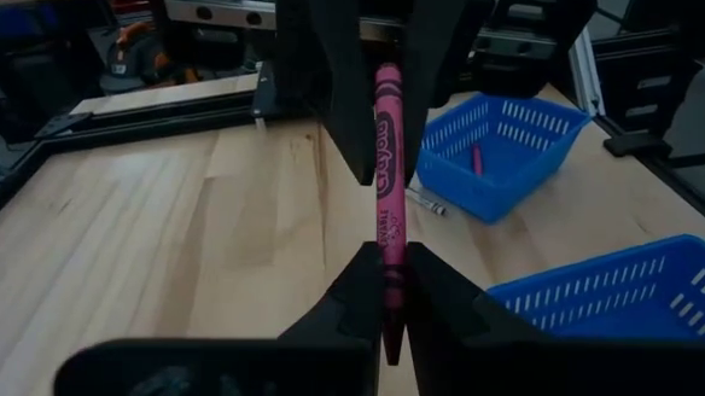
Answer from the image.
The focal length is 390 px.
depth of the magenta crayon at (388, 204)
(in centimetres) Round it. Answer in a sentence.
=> The magenta crayon at (388, 204) lies at roughly 11 cm from the camera.
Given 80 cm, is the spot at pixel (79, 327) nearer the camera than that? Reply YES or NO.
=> YES.
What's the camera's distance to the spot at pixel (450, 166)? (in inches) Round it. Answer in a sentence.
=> Measured from the camera, the spot at pixel (450, 166) is 13 in away.
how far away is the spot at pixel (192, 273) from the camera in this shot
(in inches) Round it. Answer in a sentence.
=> Along the camera's viewing axis, the spot at pixel (192, 273) is 14 in out.
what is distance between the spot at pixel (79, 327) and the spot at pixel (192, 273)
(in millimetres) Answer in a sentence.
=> The estimated distance from the spot at pixel (192, 273) to the spot at pixel (79, 327) is 95 mm.
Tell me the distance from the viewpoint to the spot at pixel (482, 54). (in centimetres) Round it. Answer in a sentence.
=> Relative to the camera, the spot at pixel (482, 54) sits at a depth of 19 cm.
